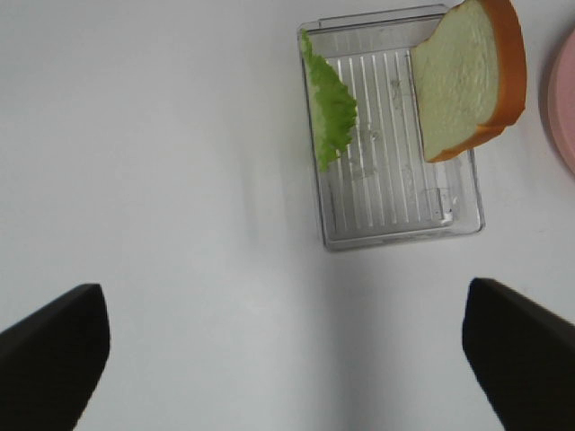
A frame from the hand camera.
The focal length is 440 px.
distance camera to pixel <486, 276> = 40 cm
farther one between pixel <137, 411> and pixel <552, 317> = Pixel <137, 411>
point-to-point distance pixel <137, 411>–pixel <486, 276> = 33 cm
pixel <169, 85> observed depth = 42 cm
pixel <169, 85>–pixel <546, 321> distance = 39 cm
estimated depth of pixel <187, 46> = 43 cm
further back: pixel <546, 321> or pixel <48, 264> = Pixel <48, 264>
